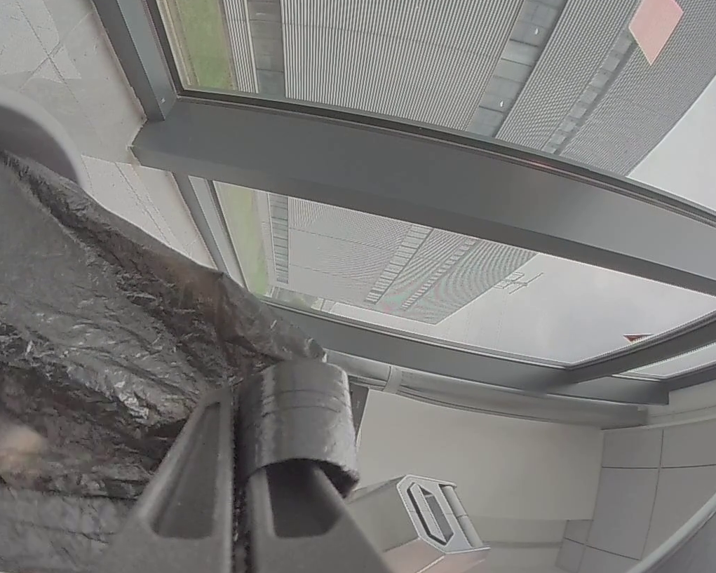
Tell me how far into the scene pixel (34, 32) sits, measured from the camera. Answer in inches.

9.6 in

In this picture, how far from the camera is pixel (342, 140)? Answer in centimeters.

60.6 cm

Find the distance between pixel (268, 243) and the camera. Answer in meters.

1.242 m

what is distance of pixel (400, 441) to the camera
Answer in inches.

98.9 in

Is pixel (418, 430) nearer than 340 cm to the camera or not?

yes

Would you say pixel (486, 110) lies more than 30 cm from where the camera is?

yes

